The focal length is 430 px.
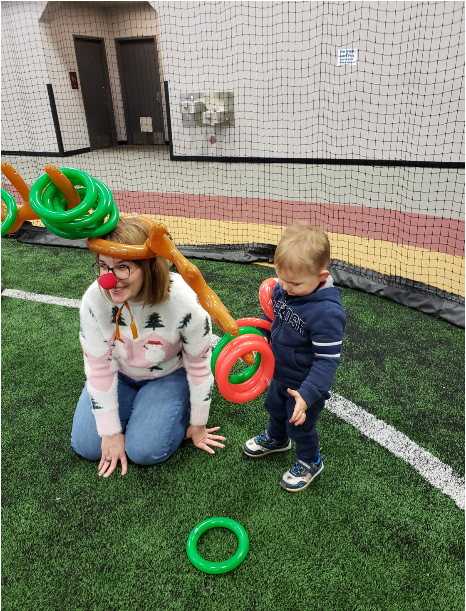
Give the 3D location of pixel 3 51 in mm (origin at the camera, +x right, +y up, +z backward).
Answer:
(-5273, 5817, -9812)

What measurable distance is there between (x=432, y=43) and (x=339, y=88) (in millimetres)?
1604

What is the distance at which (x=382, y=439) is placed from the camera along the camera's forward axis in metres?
2.37

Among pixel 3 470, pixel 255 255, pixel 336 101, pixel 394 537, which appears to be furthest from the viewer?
pixel 336 101

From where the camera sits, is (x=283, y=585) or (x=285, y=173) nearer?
(x=283, y=585)

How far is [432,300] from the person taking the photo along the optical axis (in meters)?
3.59

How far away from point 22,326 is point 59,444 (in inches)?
59.3

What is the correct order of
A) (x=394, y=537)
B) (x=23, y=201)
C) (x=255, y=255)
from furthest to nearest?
1. (x=255, y=255)
2. (x=394, y=537)
3. (x=23, y=201)

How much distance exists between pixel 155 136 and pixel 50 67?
339 centimetres

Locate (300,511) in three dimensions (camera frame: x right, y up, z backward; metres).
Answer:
(0.32, -0.96, -2.00)

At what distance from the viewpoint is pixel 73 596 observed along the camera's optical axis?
1693 millimetres

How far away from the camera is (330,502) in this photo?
80.2 inches

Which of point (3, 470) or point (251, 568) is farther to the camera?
point (3, 470)

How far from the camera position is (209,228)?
19.6 feet

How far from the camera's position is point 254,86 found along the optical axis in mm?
8508

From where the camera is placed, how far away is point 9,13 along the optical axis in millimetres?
9711

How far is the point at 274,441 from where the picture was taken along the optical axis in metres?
2.26

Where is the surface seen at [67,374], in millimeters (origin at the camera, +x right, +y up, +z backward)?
(-1142, -474, -2945)

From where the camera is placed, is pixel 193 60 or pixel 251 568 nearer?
pixel 251 568

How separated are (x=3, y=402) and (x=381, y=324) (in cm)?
280

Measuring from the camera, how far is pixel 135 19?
12.0 metres

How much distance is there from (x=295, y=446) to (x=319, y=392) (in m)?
0.81

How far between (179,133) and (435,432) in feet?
29.7
